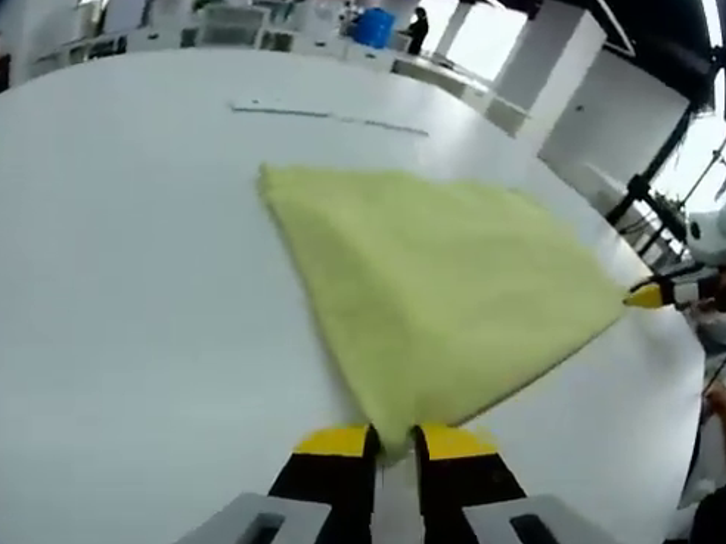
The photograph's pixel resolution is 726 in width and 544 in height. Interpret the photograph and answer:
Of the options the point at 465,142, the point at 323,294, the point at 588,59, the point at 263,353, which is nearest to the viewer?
the point at 263,353

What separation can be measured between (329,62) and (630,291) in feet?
2.900

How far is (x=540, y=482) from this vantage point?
0.113m

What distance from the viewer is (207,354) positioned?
0.402ft

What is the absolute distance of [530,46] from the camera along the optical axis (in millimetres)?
2991

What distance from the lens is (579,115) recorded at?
356.4cm

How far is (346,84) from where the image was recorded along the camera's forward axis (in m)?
0.557

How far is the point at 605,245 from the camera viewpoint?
1.365 feet

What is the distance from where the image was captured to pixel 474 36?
4.263 meters

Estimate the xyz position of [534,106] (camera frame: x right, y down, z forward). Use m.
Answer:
(2.149, -2.206, 3.216)

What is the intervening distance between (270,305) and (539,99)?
172.76 inches

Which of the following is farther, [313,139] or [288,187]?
[313,139]

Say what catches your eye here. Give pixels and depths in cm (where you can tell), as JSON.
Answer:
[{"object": "yellow garment", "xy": [434, 285], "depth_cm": 19.3}, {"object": "white table", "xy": [87, 285]}]

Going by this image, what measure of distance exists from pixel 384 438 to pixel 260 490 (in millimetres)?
55

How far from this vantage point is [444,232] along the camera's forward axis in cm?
23.9

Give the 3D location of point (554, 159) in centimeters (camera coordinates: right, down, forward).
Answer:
(297.9, -185.9, 410.2)

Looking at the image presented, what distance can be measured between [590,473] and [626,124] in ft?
16.935

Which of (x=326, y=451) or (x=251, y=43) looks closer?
(x=326, y=451)
